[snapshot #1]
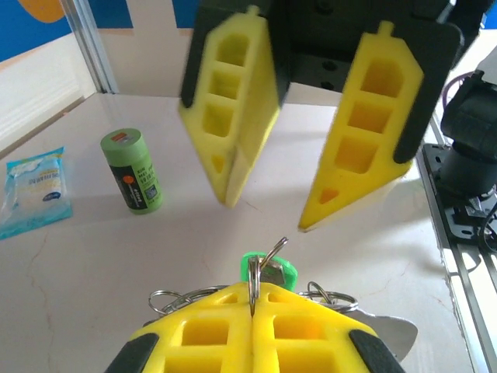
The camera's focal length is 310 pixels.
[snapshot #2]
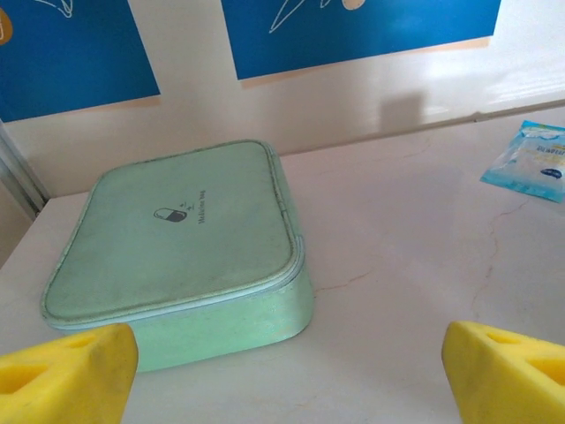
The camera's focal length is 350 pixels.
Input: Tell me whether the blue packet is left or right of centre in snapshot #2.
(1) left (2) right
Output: 2
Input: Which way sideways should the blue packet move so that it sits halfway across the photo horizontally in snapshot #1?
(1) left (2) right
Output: 2
